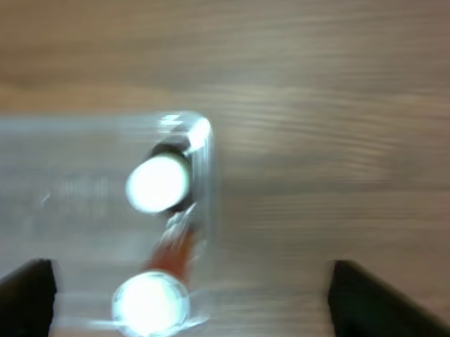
To grasp the white cap at (159, 180), the gripper must open about 38 millimeters.
Seen from the camera, the white cap at (159, 180) lies at a depth of 215 millimeters.
